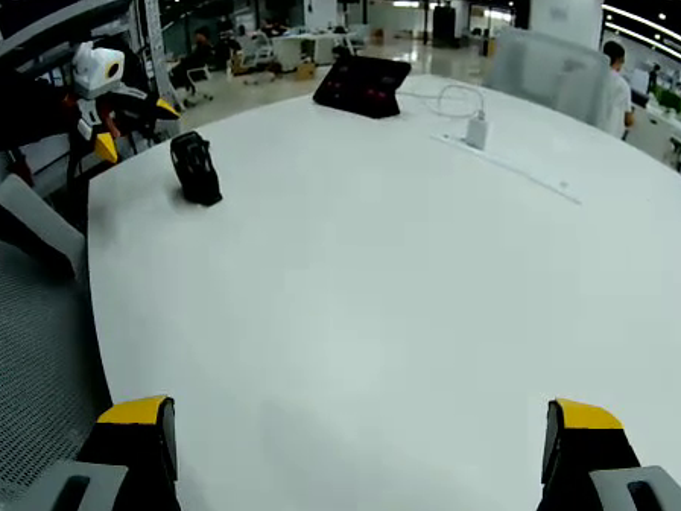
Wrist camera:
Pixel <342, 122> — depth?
60.3 cm
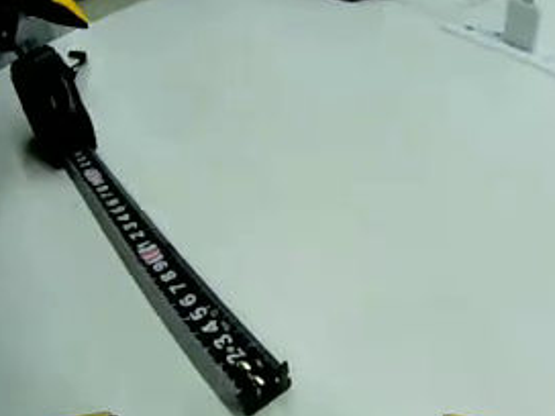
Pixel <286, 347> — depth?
18.8 cm
